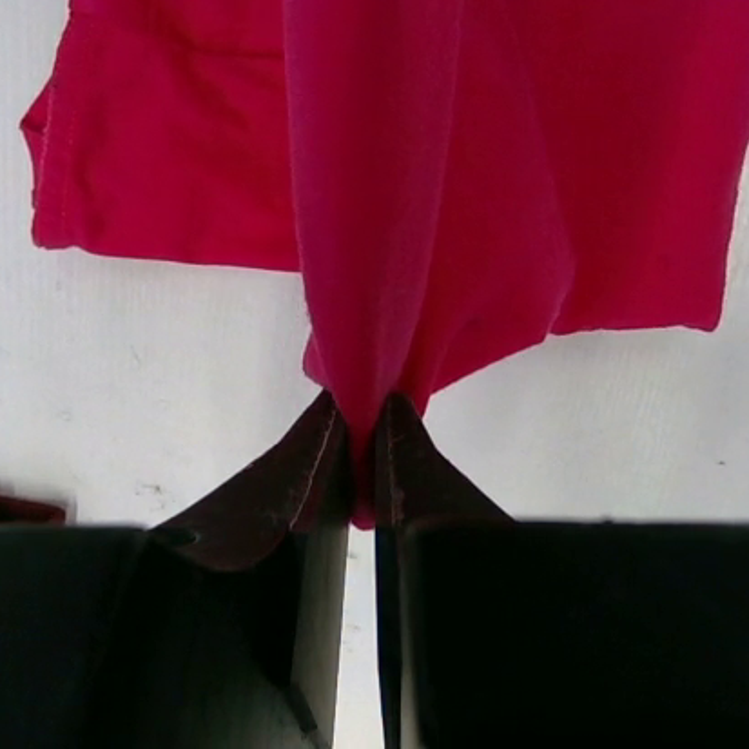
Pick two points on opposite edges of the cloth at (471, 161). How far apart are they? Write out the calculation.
Actual size ≈ 24.4 cm
Opposite edges: (33, 161), (740, 161)
Apparent size = 740 - 33 = 707 px
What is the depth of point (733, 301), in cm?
25.1
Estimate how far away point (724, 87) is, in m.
0.225
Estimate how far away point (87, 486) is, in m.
0.299
